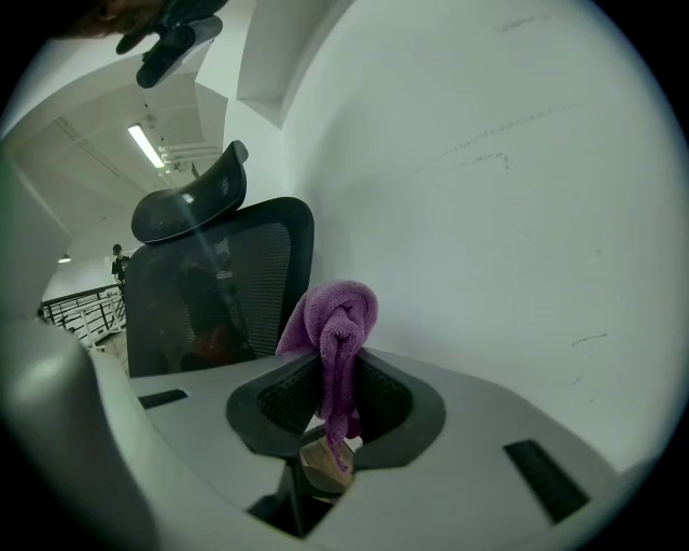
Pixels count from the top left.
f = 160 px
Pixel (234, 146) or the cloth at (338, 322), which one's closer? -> the cloth at (338, 322)
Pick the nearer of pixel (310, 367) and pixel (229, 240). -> pixel (310, 367)
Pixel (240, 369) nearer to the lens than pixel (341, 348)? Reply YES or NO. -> YES
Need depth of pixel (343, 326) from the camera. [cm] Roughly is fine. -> roughly 9 centimetres
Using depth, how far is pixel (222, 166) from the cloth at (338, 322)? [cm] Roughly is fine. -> roughly 33 centimetres
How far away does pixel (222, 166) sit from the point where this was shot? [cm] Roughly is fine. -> roughly 22 centimetres
